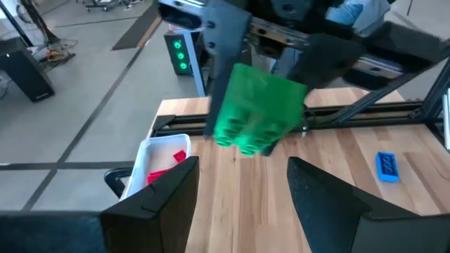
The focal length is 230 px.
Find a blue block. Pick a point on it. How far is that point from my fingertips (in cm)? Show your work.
Where the fingertips would meet: pixel (247, 168), depth ≈ 11.0 cm
Blue block: pixel (387, 162), depth ≈ 49.6 cm
Ahead = object depth - fingertip depth = 49.6 - 11.0 = 38.6 cm
Right of the fingertips ≈ 34.3 cm
Down from the fingertips ≈ 5.6 cm
Total distance = √(ahead² + right² + down²) = √(38.6² + 34.3² + 5.6²) = 51.9 cm
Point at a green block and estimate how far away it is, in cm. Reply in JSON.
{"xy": [261, 109], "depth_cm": 10.2}
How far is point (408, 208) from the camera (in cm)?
44.2
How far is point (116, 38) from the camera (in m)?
3.99
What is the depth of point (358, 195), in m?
0.07
